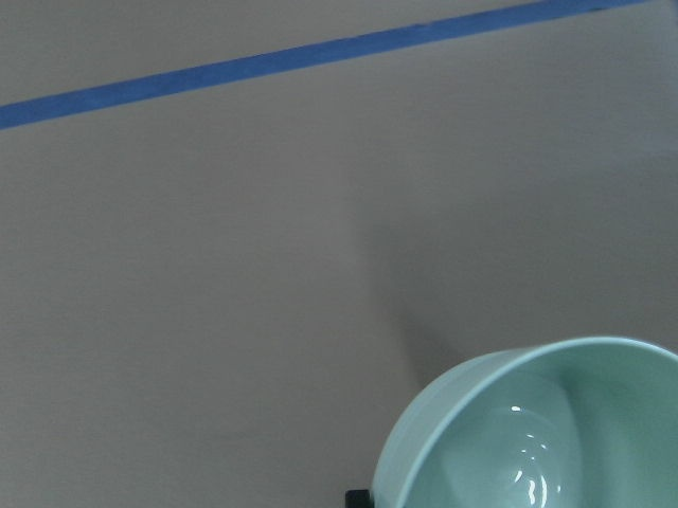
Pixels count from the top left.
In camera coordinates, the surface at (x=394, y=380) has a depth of 8.4in.
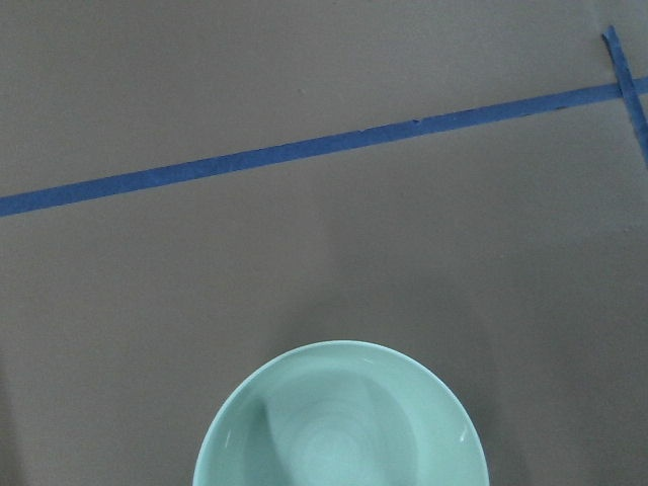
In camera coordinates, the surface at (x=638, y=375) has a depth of 10.0in.
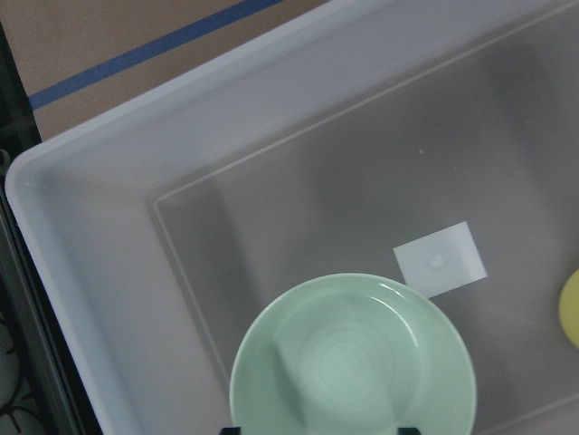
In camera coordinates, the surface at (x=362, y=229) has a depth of 10.0in.
